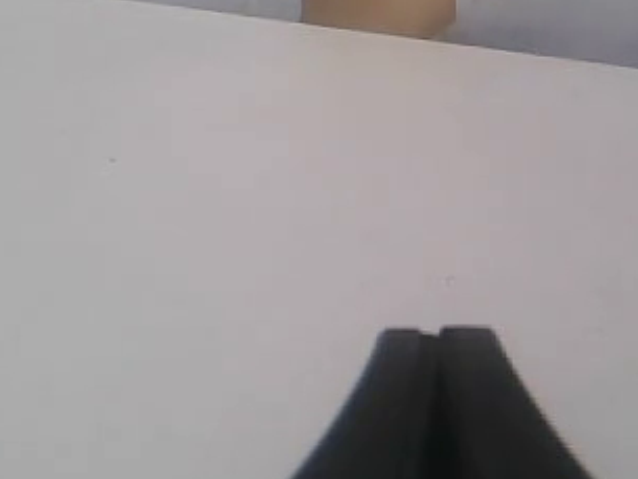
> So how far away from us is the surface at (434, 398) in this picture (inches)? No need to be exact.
4 inches.
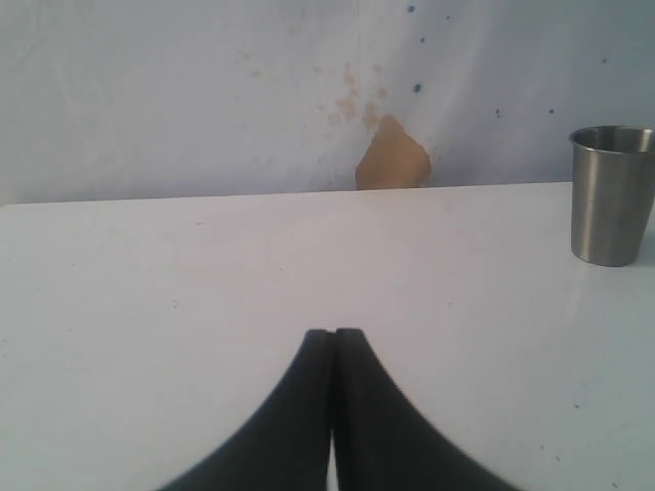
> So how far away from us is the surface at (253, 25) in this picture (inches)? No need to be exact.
27 inches.
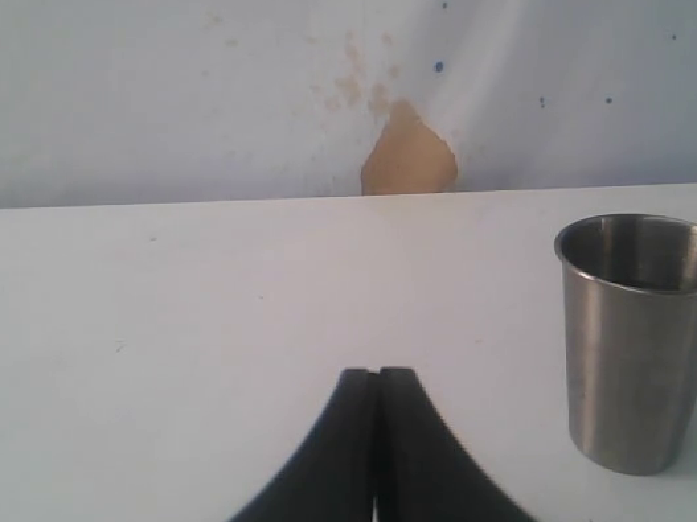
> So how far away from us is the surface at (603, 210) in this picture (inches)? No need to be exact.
26 inches.
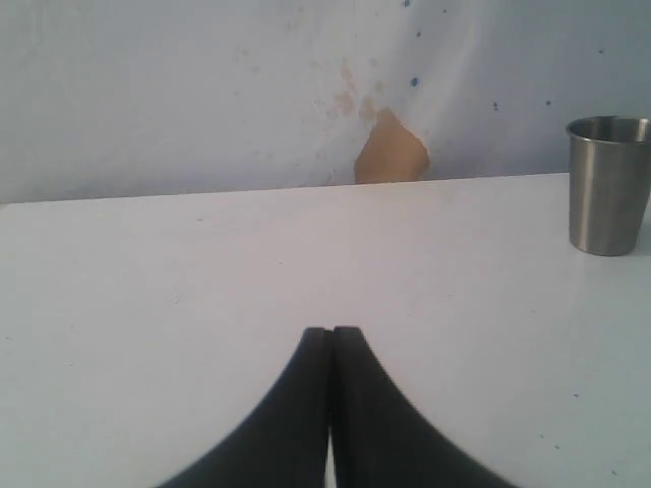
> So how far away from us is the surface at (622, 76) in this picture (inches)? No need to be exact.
27 inches.
